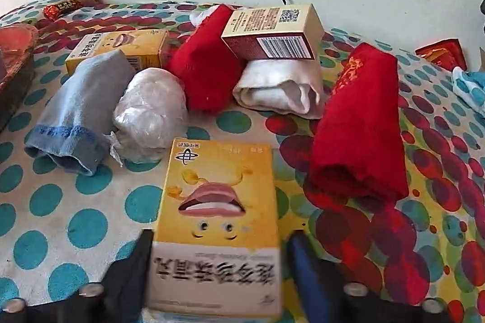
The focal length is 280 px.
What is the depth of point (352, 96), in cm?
14.6
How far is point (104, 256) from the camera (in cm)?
12.8
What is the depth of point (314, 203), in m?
0.153
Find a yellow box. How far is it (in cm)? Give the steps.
Location: (215, 250)
Edge pixels: (156, 228), (278, 233)
Size in pixels = √((278 − 156)² + (233 − 228)²) = 122 px
Actual size ≈ 4.9 cm
Depth = focal length × actual size / size in pixels = 280 × 4.9 / 122 = 11.2 cm
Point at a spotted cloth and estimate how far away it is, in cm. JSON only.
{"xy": [31, 233], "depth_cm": 13.1}
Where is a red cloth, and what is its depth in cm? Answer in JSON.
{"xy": [358, 150], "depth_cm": 13.3}
